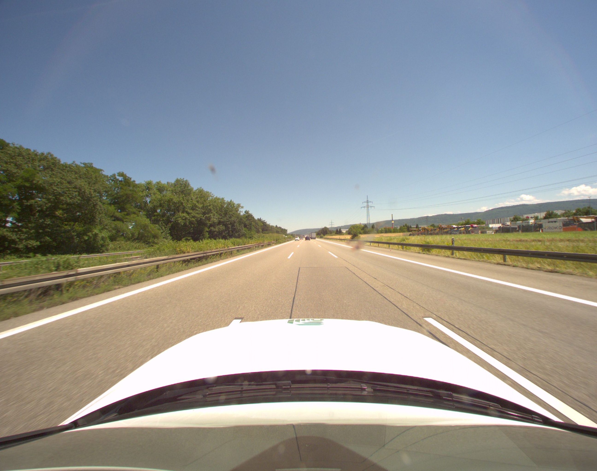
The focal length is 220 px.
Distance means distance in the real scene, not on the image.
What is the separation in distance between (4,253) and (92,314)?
3687 cm

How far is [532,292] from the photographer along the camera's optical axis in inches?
224

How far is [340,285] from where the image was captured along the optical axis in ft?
22.6

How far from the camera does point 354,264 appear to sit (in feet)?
38.6

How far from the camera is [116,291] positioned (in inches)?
256

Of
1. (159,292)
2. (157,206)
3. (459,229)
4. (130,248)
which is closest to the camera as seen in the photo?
(159,292)

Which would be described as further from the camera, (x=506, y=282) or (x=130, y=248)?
(x=130, y=248)

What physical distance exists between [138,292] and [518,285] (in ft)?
36.5

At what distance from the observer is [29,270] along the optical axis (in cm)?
578

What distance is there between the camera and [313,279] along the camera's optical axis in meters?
7.85

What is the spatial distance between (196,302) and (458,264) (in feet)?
38.7

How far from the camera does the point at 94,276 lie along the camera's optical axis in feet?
22.0

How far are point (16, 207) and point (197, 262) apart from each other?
27064 mm

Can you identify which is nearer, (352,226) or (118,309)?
(118,309)

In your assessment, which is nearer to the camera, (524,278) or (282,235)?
(524,278)

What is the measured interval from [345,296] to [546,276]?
7729 mm

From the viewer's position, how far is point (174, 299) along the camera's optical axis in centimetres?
558

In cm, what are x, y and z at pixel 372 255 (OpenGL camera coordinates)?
(519, -160, -1661)

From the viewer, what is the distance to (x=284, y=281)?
757 centimetres

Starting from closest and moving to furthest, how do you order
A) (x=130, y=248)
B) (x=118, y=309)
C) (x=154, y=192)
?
(x=118, y=309), (x=130, y=248), (x=154, y=192)

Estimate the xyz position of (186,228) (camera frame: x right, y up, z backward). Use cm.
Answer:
(-3057, 157, -5867)

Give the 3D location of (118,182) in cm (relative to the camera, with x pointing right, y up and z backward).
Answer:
(-3656, 1006, -4436)

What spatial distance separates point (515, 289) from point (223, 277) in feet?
30.0
